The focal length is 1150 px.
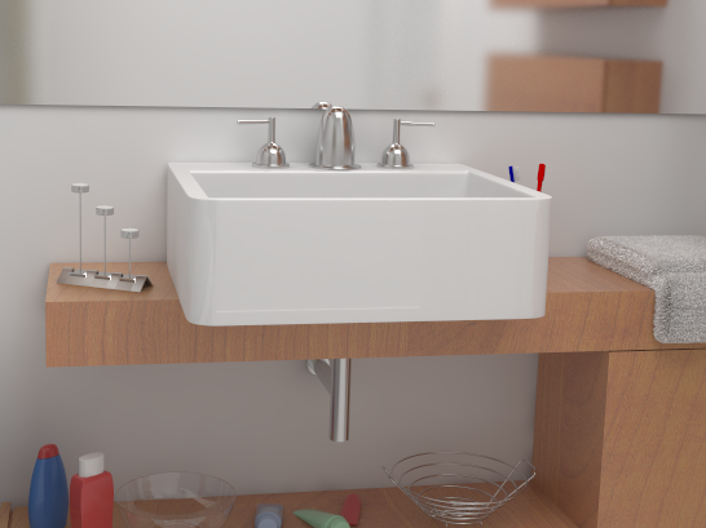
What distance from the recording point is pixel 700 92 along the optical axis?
266 centimetres

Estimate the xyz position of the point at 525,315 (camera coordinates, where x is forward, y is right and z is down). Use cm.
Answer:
(208, 31, 9)

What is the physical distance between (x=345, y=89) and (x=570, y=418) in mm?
868

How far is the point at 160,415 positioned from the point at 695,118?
1397 millimetres

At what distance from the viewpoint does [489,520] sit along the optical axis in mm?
2523

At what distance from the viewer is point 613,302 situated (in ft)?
7.63

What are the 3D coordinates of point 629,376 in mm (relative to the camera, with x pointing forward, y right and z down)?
(2367, 560, 227)

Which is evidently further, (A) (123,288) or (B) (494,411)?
(B) (494,411)

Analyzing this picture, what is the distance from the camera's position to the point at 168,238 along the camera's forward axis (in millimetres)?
2364

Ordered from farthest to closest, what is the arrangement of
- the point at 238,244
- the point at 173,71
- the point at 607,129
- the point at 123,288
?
the point at 607,129, the point at 173,71, the point at 123,288, the point at 238,244

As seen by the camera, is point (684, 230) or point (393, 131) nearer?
point (393, 131)

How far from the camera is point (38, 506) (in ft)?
7.68

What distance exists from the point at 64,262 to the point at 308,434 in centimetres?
67

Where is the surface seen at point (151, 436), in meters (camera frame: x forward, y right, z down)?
(2.53, -0.44, 0.38)

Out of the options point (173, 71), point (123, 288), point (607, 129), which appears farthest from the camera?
point (607, 129)

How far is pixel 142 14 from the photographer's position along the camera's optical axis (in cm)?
234

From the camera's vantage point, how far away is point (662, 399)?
2.40m

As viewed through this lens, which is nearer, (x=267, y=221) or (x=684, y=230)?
(x=267, y=221)

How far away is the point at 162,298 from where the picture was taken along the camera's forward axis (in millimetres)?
2118

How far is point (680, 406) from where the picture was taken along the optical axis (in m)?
2.41

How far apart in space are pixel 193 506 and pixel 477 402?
70 cm

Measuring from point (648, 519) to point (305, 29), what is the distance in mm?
1257

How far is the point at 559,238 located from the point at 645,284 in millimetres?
326
